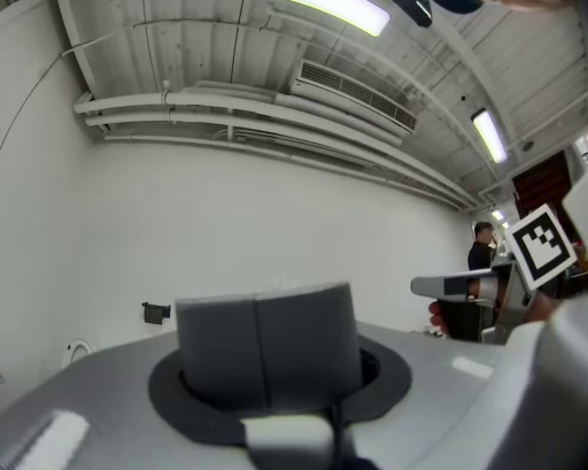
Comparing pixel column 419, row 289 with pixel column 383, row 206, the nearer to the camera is pixel column 419, row 289.
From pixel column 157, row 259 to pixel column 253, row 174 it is 107 cm.
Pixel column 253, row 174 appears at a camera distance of 149 cm.
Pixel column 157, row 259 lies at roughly 103 cm from the camera.
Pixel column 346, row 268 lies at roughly 155 cm from the camera.
